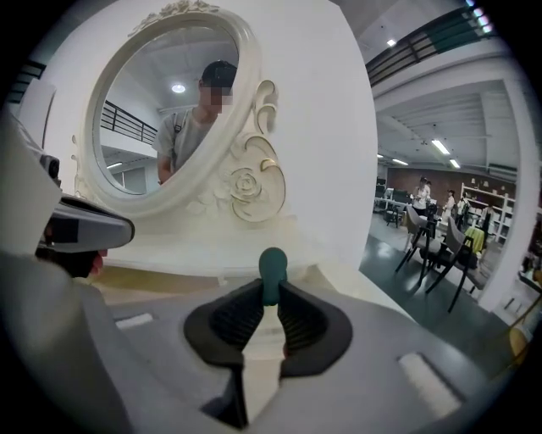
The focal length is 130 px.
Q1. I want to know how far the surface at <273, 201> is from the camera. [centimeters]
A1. 26.4 cm.

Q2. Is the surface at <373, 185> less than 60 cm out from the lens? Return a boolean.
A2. True

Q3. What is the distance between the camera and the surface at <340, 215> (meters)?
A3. 0.337 m.

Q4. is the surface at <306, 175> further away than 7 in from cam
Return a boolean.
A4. True

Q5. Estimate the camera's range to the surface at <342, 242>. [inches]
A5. 14.5 in.

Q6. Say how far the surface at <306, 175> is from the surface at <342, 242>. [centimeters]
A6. 24.6 cm.

